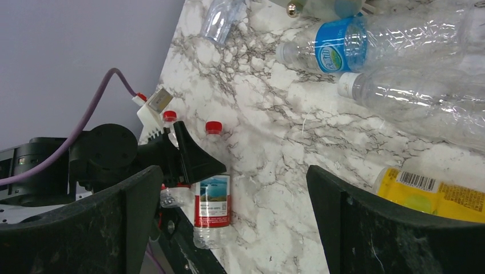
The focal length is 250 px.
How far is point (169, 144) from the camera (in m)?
0.39
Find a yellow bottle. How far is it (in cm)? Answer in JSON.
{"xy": [441, 199], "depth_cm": 20.3}
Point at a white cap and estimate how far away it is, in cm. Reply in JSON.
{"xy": [348, 79], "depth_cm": 29.1}
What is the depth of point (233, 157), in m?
0.48
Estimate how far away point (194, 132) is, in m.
0.58
